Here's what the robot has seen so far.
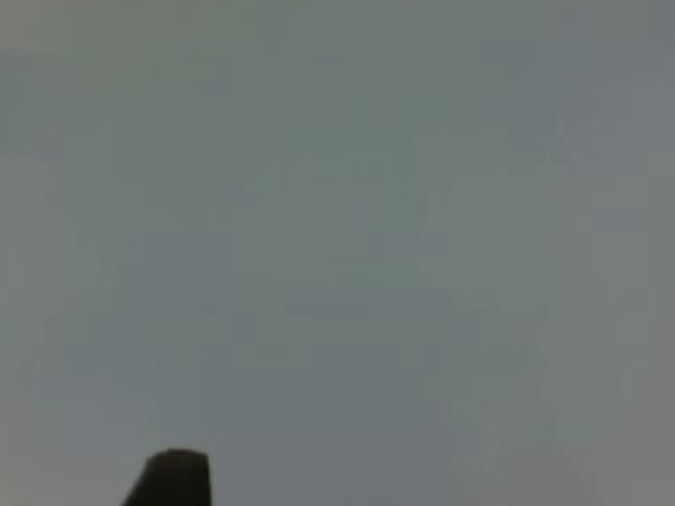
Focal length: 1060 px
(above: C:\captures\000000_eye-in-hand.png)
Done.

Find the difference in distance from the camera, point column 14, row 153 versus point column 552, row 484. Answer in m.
0.10m
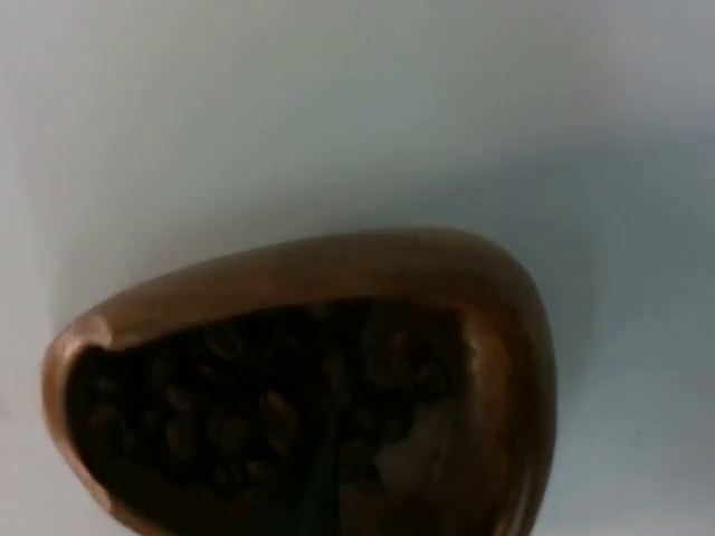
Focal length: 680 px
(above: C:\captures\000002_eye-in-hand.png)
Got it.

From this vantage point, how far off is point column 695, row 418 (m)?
0.14m
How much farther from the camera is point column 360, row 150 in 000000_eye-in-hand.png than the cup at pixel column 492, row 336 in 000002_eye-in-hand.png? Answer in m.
0.42m
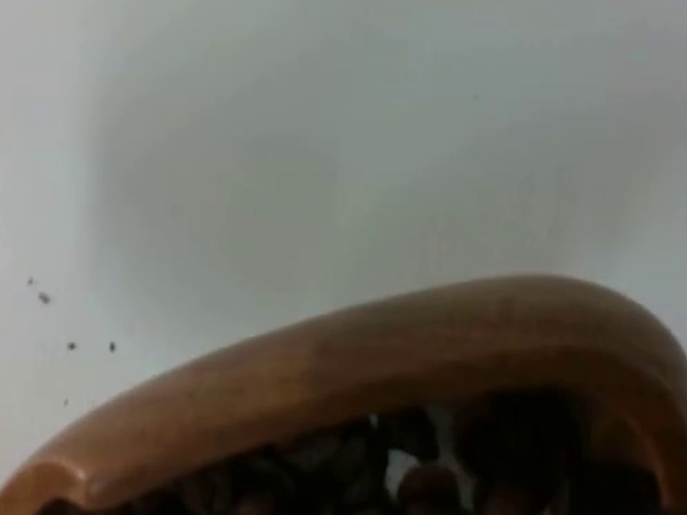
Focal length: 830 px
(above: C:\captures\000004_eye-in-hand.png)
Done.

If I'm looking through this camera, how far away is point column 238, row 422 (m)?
0.10m
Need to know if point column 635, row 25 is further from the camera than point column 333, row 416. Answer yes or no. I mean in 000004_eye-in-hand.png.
yes
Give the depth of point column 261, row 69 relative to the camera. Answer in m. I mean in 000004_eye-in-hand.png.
0.17m
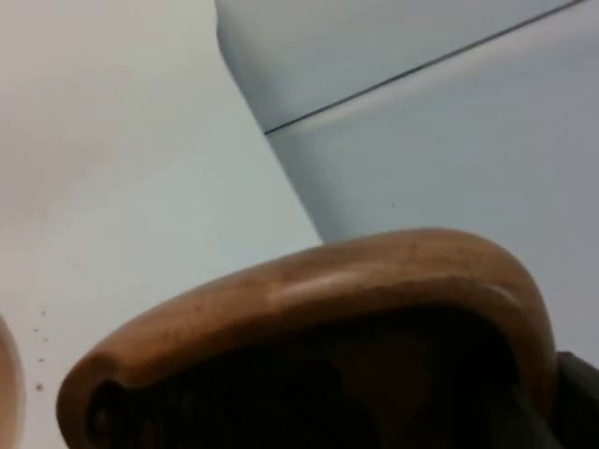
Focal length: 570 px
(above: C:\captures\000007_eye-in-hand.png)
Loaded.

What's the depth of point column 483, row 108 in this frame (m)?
0.47m
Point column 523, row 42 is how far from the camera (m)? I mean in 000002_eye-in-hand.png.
0.13m
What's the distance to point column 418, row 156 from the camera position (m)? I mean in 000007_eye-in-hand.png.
0.51m
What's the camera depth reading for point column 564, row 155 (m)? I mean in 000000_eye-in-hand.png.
0.54m
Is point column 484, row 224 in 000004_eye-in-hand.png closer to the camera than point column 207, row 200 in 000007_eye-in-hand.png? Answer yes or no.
yes
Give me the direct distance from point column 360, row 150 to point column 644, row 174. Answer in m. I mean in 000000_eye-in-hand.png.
0.14m
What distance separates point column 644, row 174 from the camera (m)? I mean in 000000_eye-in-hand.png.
0.53m
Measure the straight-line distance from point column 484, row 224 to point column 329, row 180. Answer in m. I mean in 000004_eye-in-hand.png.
0.03m
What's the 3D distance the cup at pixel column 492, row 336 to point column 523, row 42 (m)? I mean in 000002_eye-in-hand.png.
0.06m
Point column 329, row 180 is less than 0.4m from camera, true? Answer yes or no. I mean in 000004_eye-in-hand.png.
yes
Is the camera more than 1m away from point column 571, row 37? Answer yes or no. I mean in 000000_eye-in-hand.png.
no
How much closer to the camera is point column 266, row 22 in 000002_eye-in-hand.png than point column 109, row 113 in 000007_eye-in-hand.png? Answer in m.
0.31m
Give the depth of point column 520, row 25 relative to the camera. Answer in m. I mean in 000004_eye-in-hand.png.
0.16m
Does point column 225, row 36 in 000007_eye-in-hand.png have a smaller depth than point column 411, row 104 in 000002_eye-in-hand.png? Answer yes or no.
no
